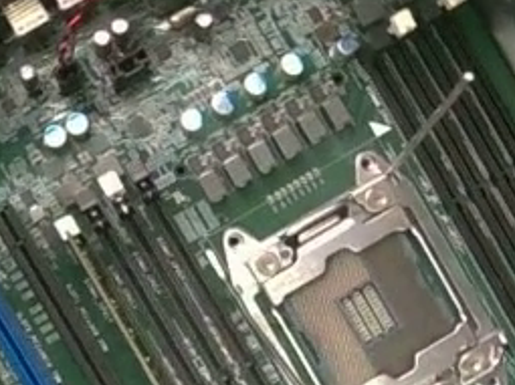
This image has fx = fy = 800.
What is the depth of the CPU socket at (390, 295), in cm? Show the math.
Physical span ≈ 7.6 cm
Endpoints: (276, 361), (455, 258)
Span in the image = sqrt((455 - 276)^2 + (361 - 258)^2) = 207 px
Depth = focal length * physical span / span in the image = 800 * 7.6 / 207 = 29.4 cm
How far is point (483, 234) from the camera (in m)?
0.289
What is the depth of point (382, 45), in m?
0.271
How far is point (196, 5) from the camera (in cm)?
28.9
